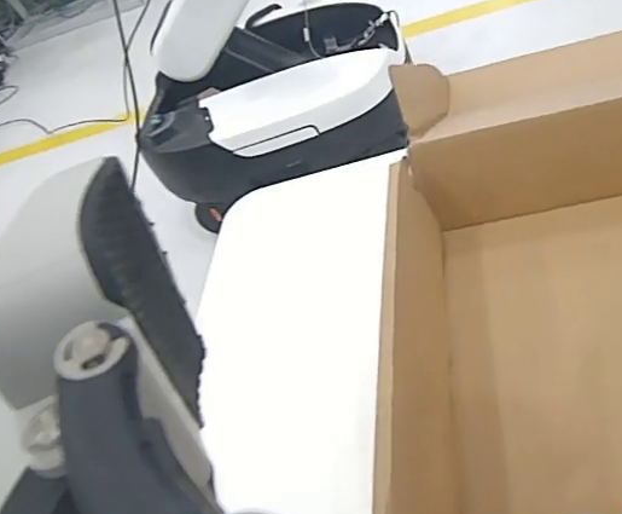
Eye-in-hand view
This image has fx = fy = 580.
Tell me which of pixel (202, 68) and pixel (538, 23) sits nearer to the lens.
pixel (202, 68)
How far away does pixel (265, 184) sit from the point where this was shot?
4.6 ft
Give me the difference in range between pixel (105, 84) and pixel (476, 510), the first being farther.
7.7 ft
